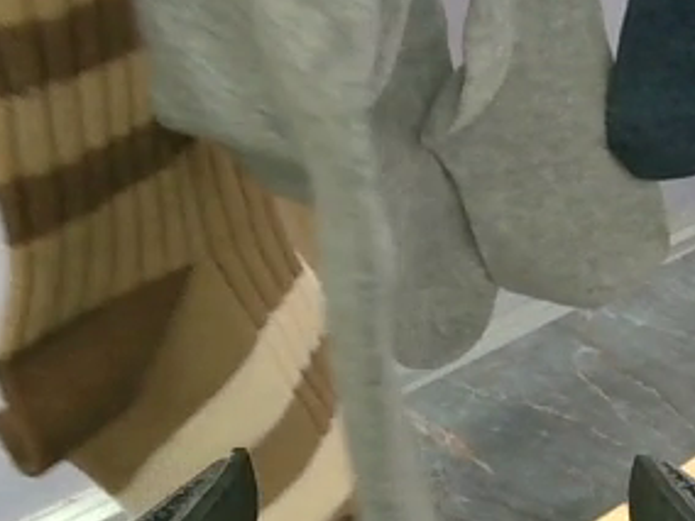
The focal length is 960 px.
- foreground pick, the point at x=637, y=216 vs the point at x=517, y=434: The point at x=637, y=216
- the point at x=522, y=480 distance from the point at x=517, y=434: 0.03 m
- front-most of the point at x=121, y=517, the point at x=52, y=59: The point at x=52, y=59
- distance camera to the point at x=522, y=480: 0.45 m
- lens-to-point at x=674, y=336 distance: 0.51 m
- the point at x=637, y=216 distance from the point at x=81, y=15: 0.25 m
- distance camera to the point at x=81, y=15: 0.16 m
